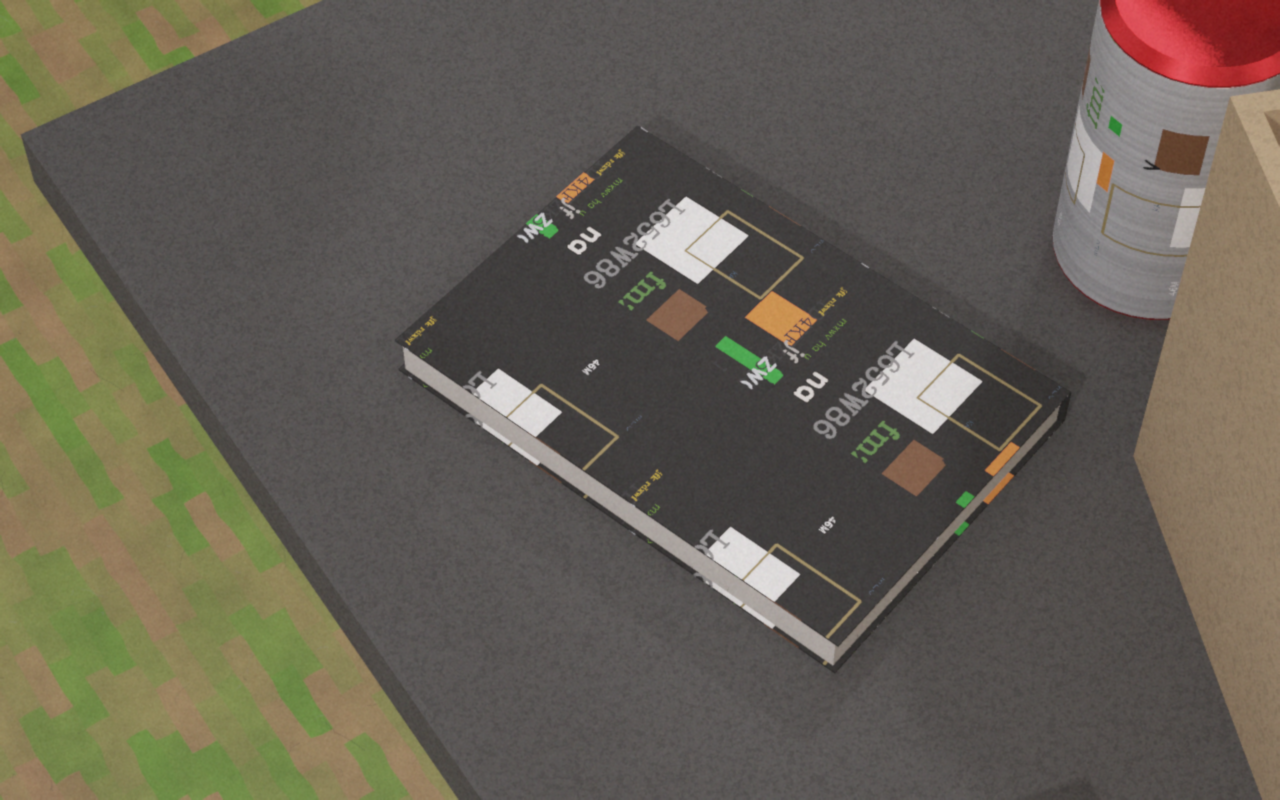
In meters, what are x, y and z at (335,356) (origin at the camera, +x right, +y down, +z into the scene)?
(-0.103, -0.015, 0.858)

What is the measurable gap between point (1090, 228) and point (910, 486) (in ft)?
0.37

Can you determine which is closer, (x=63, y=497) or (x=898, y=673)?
(x=898, y=673)

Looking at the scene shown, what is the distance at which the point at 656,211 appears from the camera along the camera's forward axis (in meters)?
0.87

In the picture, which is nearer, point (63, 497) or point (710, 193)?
point (710, 193)

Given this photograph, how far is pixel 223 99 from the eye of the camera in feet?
3.05

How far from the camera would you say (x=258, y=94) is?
930 millimetres

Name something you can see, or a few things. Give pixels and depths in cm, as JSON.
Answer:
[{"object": "book", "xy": [735, 392], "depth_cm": 82.7}]

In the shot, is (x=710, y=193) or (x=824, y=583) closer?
(x=824, y=583)

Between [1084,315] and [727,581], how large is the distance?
168 millimetres

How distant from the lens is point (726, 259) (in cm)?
86.1

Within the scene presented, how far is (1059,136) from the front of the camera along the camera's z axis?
91.7 cm

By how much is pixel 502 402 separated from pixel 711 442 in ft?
0.23

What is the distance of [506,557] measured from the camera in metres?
0.81

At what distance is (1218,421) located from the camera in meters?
0.75

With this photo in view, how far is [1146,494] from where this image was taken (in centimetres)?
82.4

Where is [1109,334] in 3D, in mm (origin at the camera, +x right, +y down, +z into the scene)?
(159, -22, 863)

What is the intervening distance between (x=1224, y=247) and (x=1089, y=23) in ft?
0.83
